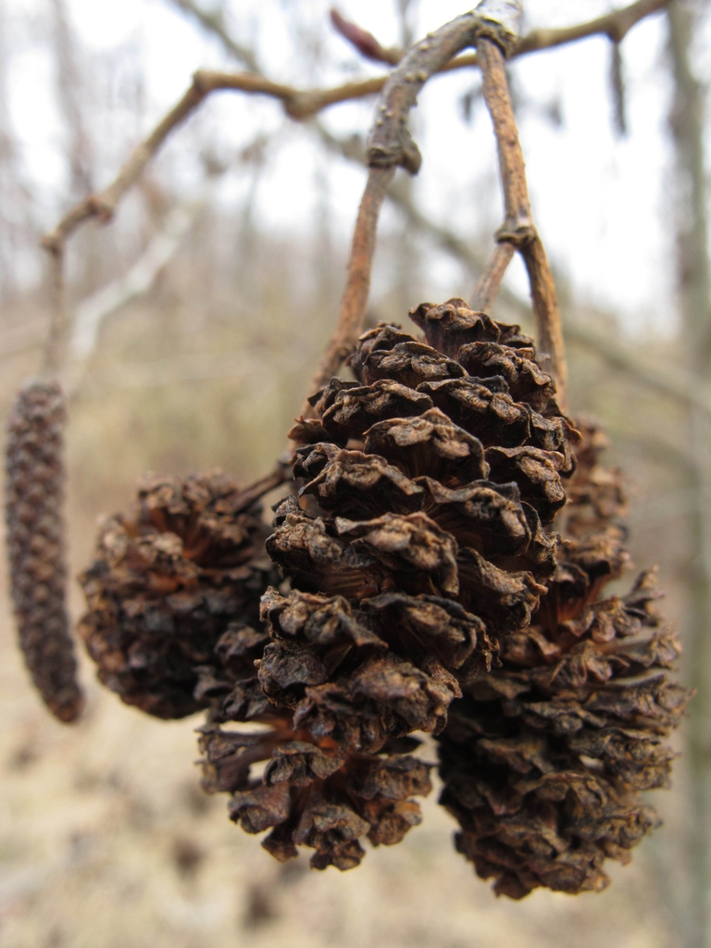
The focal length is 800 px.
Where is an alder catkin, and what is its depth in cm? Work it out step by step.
Pixel: (40, 546)
Opposite edges: (31, 381), (60, 719)
Size in the image = sqrt((60 - 31)^2 + (719 - 381)^2) = 339 px
Actual size ≈ 2.2 cm
Depth = focal length * actual size / size in the image = 800 * 2.2 / 339 = 5.2 cm
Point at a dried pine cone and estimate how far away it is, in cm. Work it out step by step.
Pixel: (396, 575)
Opposite edges: (287, 854), (491, 323)
Size in the image = sqrt((491 - 287)^2 + (854 - 323)^2) = 569 px
Actual size ≈ 2.1 cm
Depth = focal length * actual size / size in the image = 800 * 2.1 / 569 = 3.0 cm
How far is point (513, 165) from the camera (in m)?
0.037
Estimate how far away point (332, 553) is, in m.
0.029
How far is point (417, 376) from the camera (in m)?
0.032
